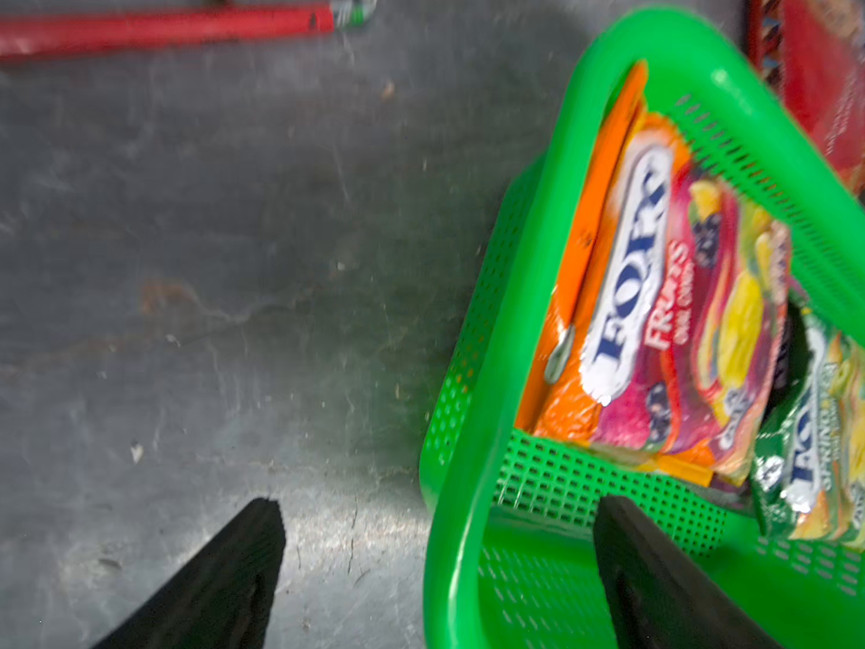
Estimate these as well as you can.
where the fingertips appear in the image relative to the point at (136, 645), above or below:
above
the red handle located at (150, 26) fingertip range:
7.7in
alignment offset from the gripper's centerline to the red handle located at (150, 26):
left by 4.4in, up by 4.2in
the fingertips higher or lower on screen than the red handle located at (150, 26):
lower
